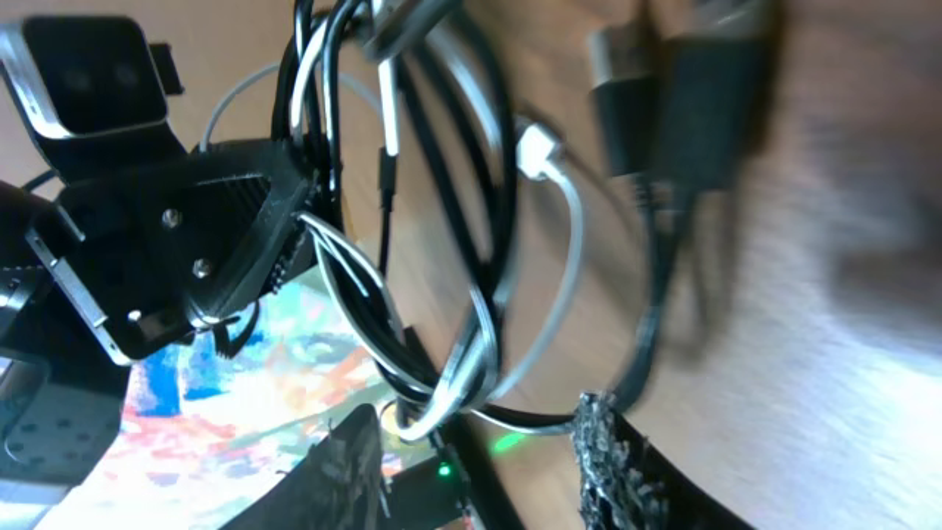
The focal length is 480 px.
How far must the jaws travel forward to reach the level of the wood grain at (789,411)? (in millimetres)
8 millimetres forward.

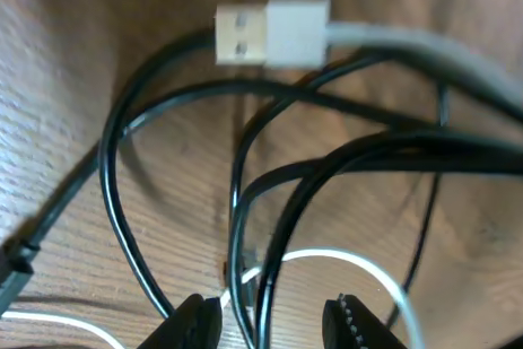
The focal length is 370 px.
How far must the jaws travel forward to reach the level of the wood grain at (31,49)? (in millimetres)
30 millimetres forward.

